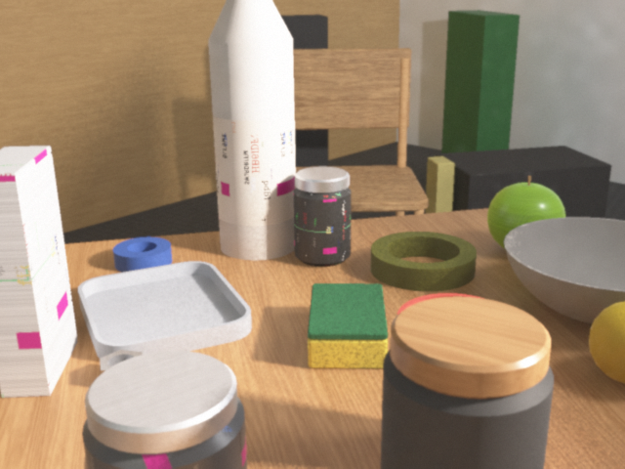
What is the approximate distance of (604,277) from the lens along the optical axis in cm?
72.8

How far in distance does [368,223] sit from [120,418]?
1.986 feet

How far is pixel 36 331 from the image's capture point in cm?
53.3

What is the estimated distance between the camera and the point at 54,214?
0.575 metres

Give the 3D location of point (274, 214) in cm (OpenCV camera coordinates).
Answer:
(-4.1, -2.2, 79.2)

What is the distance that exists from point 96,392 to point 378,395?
0.808 ft

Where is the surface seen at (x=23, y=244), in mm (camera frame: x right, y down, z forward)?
(-201, 7, 509)

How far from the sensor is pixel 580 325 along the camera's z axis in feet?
2.125

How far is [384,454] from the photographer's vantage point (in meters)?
0.332

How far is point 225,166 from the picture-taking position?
779 millimetres

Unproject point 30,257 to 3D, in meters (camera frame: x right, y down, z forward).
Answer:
(-0.200, 0.016, 0.518)

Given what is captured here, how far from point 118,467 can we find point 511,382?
7.20 inches

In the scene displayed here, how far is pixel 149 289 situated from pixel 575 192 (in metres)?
2.395

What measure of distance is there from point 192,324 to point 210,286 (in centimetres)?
8.3

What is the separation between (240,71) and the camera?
2.409ft

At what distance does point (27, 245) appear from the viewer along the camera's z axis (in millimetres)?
512

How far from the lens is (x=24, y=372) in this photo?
0.543 metres
